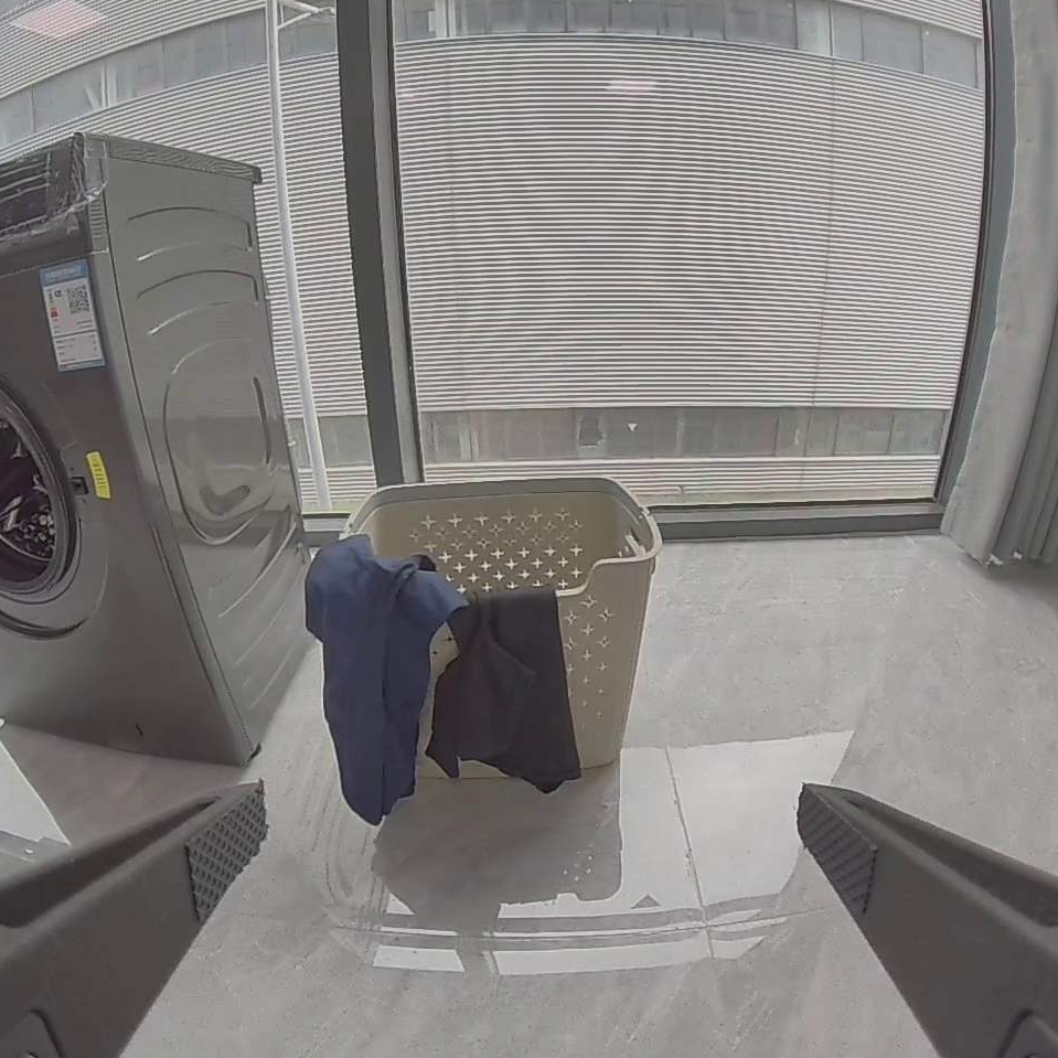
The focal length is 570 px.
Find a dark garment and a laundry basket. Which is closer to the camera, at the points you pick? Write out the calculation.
Dark garment: at (504, 712), depth ≈ 62.6 cm
Laundry basket: at (577, 535), depth ≈ 86.0 cm
Depths: 62.6 < 86.0
Answer: dark garment
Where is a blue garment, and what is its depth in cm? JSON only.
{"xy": [372, 606], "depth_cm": 56.8}
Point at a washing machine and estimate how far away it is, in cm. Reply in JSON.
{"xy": [63, 447], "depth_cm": 54.9}
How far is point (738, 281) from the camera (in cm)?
119.7
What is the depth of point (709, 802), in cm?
69.4
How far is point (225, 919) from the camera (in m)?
0.542
